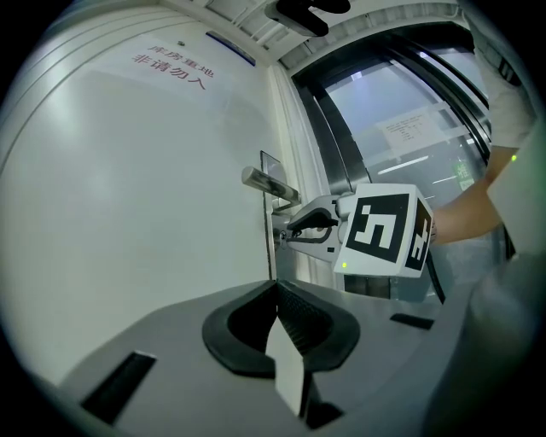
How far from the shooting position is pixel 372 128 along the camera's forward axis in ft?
1.728

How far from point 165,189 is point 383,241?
0.219 meters

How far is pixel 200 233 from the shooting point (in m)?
0.149

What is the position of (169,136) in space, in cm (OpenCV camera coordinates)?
(-14.6, -11.5, 13.4)

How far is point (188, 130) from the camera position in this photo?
6.15 inches

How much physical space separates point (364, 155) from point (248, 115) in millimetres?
619

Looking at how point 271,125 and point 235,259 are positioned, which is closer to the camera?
point 235,259

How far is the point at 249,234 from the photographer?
0.678 feet

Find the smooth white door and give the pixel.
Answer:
(153, 188)

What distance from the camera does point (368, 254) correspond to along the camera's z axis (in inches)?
3.26

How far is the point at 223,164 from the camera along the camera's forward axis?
0.197 meters

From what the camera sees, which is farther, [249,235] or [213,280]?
[249,235]

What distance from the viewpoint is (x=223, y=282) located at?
15.5cm

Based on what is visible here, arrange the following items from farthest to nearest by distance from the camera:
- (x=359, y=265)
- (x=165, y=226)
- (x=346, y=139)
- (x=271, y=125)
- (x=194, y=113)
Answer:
(x=346, y=139) > (x=271, y=125) > (x=194, y=113) > (x=165, y=226) > (x=359, y=265)

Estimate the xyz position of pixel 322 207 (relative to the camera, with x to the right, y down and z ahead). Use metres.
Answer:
(0.071, -0.014, 0.181)

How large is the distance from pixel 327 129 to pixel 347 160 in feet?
0.680

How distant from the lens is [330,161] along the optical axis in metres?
0.565

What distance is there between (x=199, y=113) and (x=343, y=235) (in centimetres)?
29.7
